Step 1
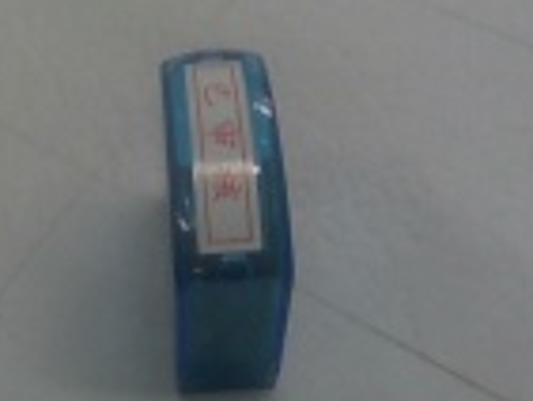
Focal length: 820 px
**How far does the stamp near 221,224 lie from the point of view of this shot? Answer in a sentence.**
The z-distance from the camera to the stamp near 221,224 is 13.2 cm.

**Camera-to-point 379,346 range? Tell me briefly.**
The camera sees point 379,346 at a depth of 18.5 cm.

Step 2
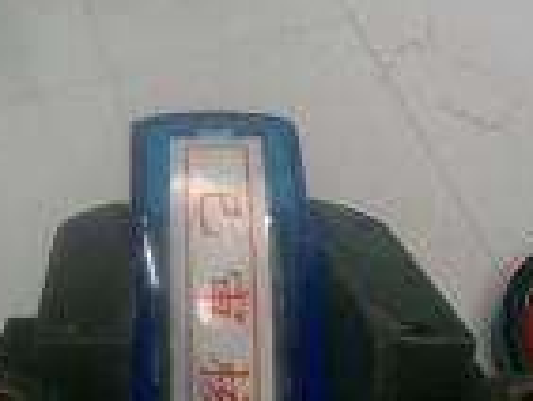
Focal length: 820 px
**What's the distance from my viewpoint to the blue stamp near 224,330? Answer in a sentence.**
The camera is separated from the blue stamp near 224,330 by 9.0 cm.

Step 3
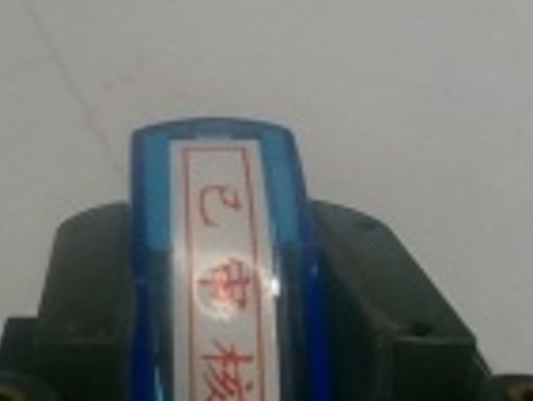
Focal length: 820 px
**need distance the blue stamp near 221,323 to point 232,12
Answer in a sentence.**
distance from the blue stamp near 221,323 to point 232,12 is roughly 20.8 cm

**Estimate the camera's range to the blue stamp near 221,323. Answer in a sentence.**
Measured from the camera, the blue stamp near 221,323 is 8.7 cm away.

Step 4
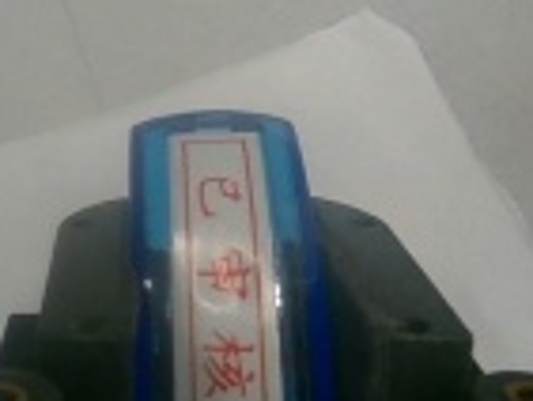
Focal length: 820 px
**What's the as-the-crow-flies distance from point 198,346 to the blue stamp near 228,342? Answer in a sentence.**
As the crow flies, point 198,346 to the blue stamp near 228,342 is 0.3 cm.

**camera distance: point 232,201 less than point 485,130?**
yep

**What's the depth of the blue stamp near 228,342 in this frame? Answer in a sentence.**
The estimated depth of the blue stamp near 228,342 from the camera is 8.5 cm.

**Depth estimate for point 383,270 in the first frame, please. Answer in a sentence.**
The distance from the camera to point 383,270 in the first frame is 19.4 cm.

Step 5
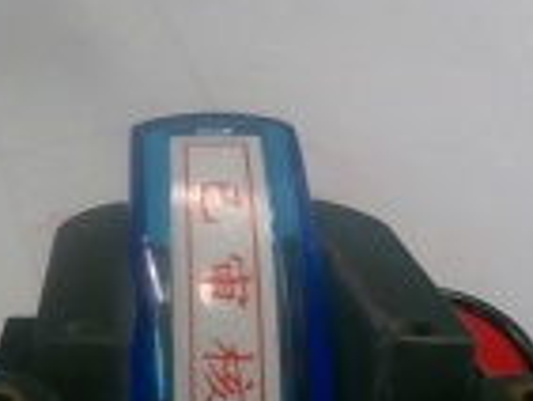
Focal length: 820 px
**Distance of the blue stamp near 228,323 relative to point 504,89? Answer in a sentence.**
A straight line from point 504,89 to the blue stamp near 228,323 would be 31.6 cm long.

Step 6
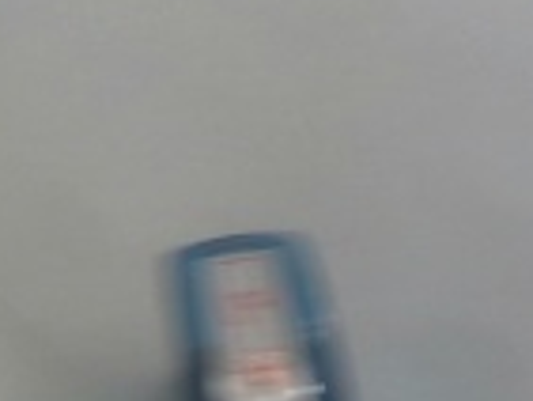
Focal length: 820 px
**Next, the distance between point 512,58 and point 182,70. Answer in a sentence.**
A straight line from point 512,58 to point 182,70 would be 7.8 cm long.

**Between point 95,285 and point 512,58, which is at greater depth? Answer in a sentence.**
As for point 95,285 and point 512,58, the farther away is point 512,58.

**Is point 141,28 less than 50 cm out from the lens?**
yep

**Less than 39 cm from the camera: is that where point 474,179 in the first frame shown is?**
yep

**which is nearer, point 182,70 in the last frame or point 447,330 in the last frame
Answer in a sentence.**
Checking point 182,70 in the last frame against point 447,330 in the last frame, the one with less depth is point 447,330 in the last frame.

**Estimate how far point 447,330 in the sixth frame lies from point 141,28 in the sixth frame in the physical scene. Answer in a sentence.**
The Euclidean distance from point 141,28 in the sixth frame to point 447,330 in the sixth frame measures 10.6 cm.

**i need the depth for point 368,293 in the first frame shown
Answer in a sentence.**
The depth at point 368,293 in the first frame shown is 19.1 cm.

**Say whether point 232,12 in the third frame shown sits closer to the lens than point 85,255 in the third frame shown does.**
nope

